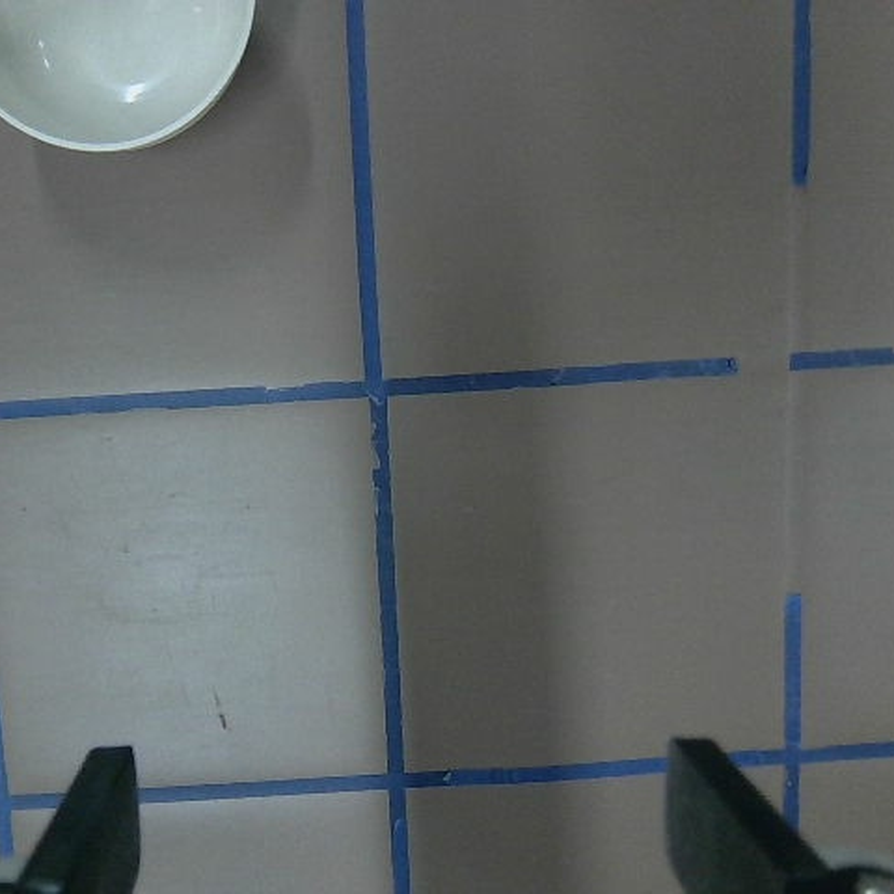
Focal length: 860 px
Please find the distance between the bowl located at (94, 75) and the gripper's fingertips.
I'd put it at 433 millimeters.
